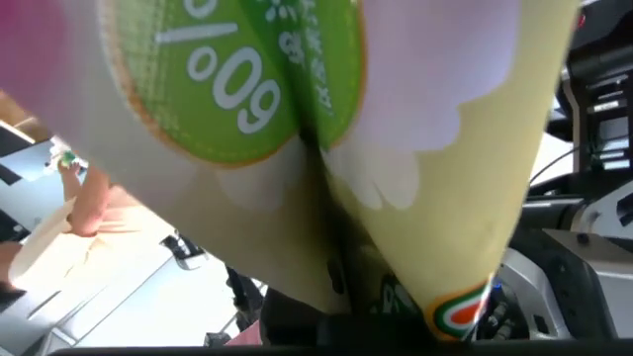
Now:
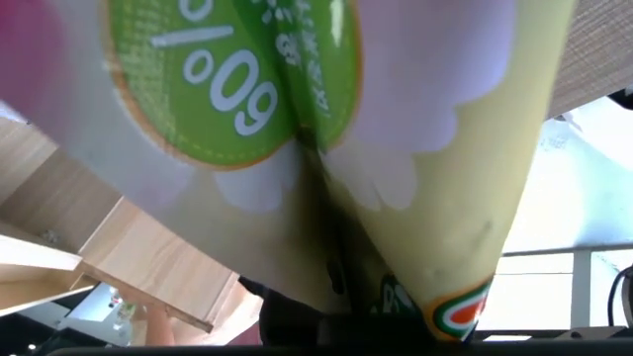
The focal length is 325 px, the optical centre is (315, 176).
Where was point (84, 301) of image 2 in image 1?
[20, 152]
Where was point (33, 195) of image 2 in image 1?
out of view
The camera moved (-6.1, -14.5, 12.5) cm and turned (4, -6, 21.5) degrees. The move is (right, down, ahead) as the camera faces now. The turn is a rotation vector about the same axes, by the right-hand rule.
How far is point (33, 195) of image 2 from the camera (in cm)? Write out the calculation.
In image 1: out of view, so can't triangulate
Depth by eye ≈ 55.4 cm
